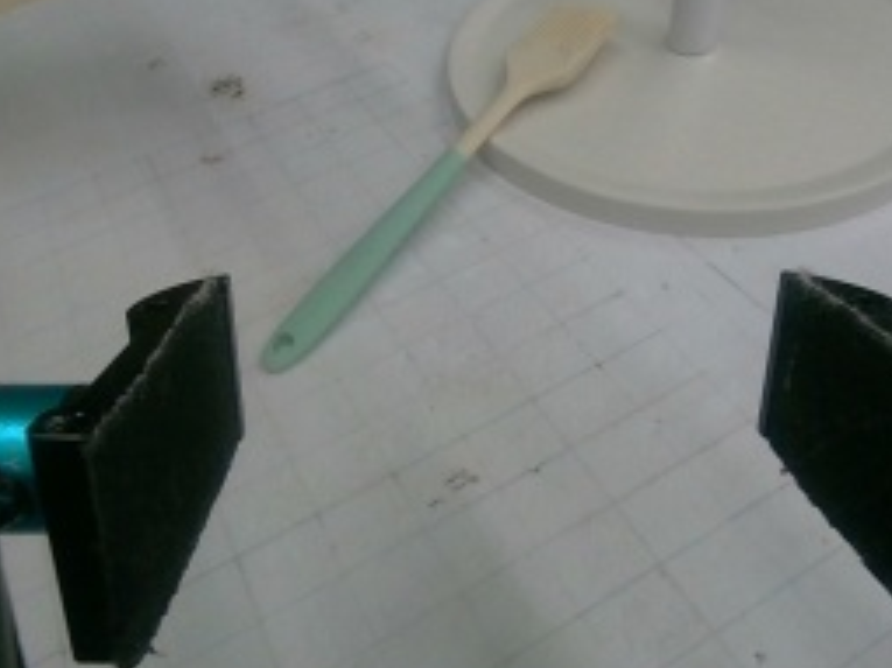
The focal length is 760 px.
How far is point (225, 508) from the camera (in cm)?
21.6
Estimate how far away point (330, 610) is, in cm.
19.3
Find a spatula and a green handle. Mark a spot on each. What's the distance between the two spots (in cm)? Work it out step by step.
Spatula: pixel (550, 57), depth ≈ 30.8 cm
Green handle: pixel (358, 267), depth ≈ 26.2 cm
Difference across the image ≈ 11.4 cm
Depth difference = 30.8 - 26.2 = 4.6 cm
Straight-line distance = √(difference across the image² + depth difference²) = √(11.4² + 4.6²) = 12.3 cm
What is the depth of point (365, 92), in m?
0.349
